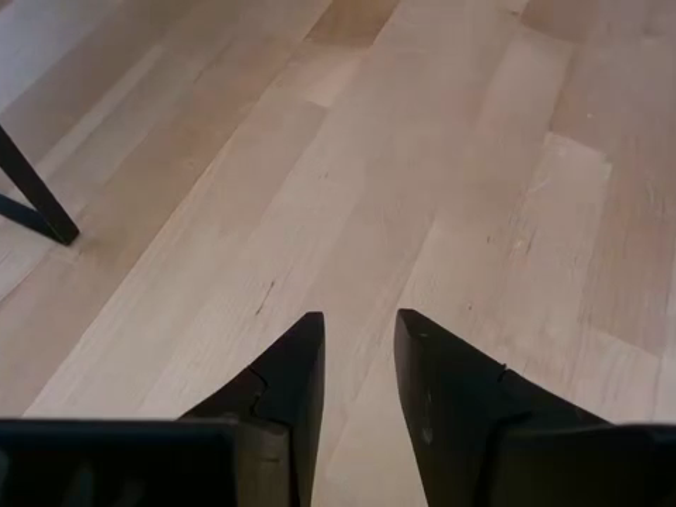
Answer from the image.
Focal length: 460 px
is the spot at (x=490, y=54) behind the spot at (x=262, y=124) depth-wise
True or false? -> True
which of the spot at (x=166, y=254) and the spot at (x=448, y=140) does the camera see from farther away -> It would be the spot at (x=448, y=140).
What depth would a depth sensor at the camera report for the spot at (x=310, y=199)? -> Its depth is about 28.5 centimetres.
How far are the spot at (x=490, y=54) and the spot at (x=448, y=140) from each other? -> The distance is about 10.1 centimetres.
What's the distance from my viewpoint to the spot at (x=89, y=244)? -> It's about 25.4 centimetres away.
Estimate how far from the lens the spot at (x=523, y=247) is. -> Roughly 28.7 centimetres from the viewpoint.
